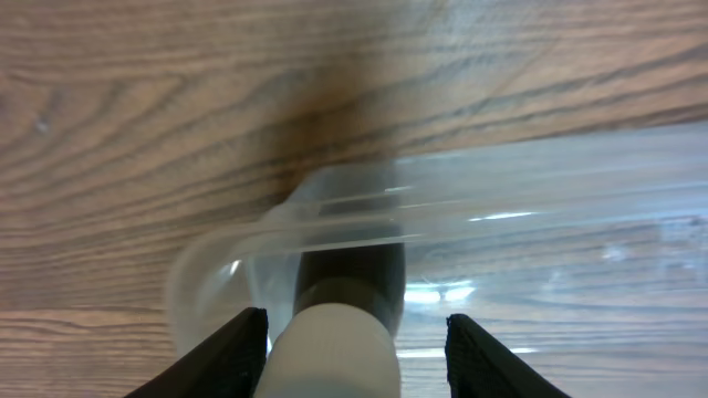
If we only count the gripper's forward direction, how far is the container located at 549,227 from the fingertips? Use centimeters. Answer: 8.0
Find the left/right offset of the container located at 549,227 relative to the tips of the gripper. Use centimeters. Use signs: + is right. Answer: 9.5
